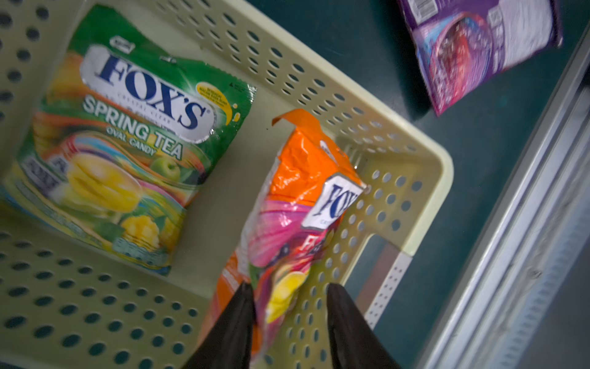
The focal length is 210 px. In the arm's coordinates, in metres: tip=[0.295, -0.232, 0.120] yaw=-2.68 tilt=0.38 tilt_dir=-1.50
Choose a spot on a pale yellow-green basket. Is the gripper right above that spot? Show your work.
Pale yellow-green basket: at (62, 281)
Going straight down, the gripper lands at: (292, 295)
Offset right in the picture ≈ -0.152 m
Offset up in the picture ≈ -0.021 m (as if seen from straight overhead; perspective puts the point's pixel above the landing spot)
Picture right, in the arm's axes = (cos(yaw), sin(yaw)) = (cos(-2.68), sin(-2.68)) = (-0.895, -0.445)
Picture up, in the arm's axes = (-sin(yaw), cos(yaw)) = (0.445, -0.895)
Move = offset right · picture right + offset up · picture up = -0.152 · (-0.895, -0.445) + (-0.021) · (0.445, -0.895) = (0.127, 0.086) m
Goal = tip + move = (0.295, -0.232) + (0.127, 0.086) = (0.422, -0.146) m
Length of the move = √(0.127² + 0.086²) = 0.153 m
Lined up (within 0.02 m)? 0.153 ≥ 0.02, so no
